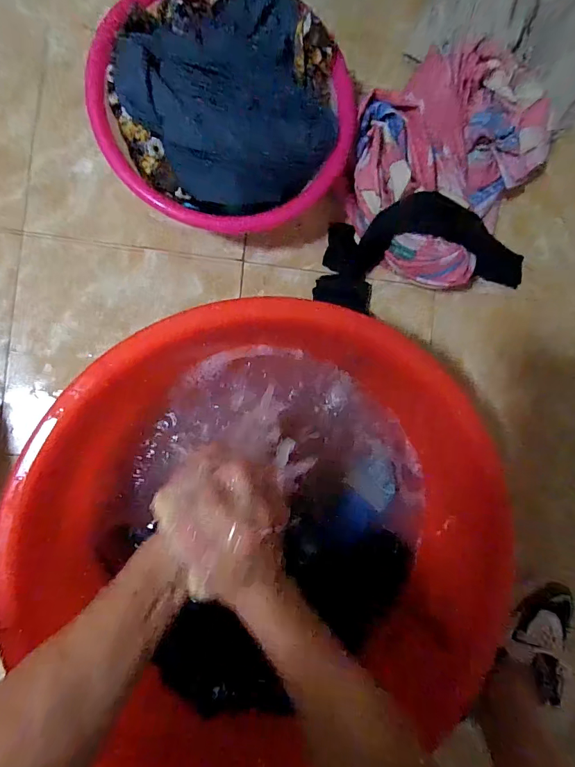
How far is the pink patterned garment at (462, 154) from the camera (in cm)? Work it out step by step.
Edge pixels: (448, 49), (448, 289)
Physical size ≈ 34.4 cm
Size in the image = 289 - 49 = 240 px
Focal length ≈ 410 px
Depth = focal length · physical size / size in the image = 410 · 34.4 / 240 = 58.8 cm
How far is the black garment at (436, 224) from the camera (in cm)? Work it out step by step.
Edge pixels: (312, 296), (523, 259)
Physical size ≈ 31.5 cm
Size in the image = √((523 - 312)² + (296 - 259)²) = 214 px
Depth = focal length · physical size / size in the image = 410 · 31.5 / 214 = 60.4 cm
